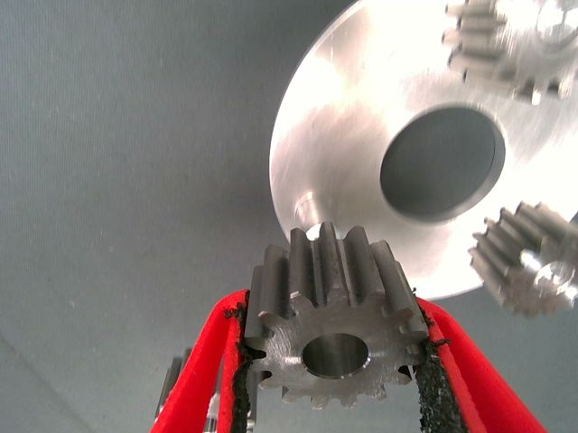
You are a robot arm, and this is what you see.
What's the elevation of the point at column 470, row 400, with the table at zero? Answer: 0.100 m
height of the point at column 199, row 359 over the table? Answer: 0.090 m
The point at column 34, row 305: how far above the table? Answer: 0.000 m
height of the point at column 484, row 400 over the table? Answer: 0.101 m
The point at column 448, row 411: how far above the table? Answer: 0.099 m
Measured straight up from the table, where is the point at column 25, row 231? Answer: 0.000 m
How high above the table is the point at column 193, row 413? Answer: 0.100 m
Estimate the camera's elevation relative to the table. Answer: 0.136 m
